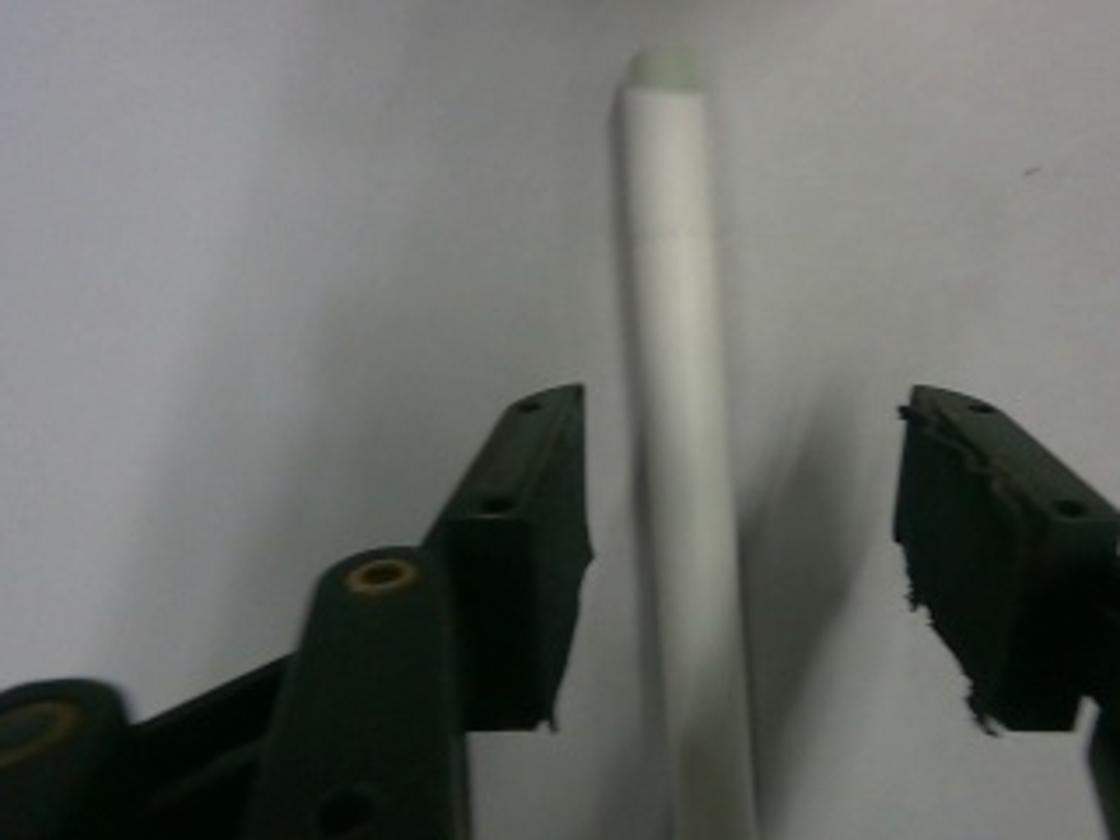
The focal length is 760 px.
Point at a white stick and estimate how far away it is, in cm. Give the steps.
Position in the image: (666, 169)
Edges: (647, 449), (727, 444)
Span in pixels = √((727 − 647)² + (449 − 444)²) = 80 px
Actual span ≈ 1.3 cm
Distance = focal length × actual span ÷ span in pixels = 760 × 1.3 ÷ 80 = 12.3 cm
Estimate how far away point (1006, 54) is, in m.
0.123
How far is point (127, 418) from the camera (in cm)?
13.0
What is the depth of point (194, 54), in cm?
13.0
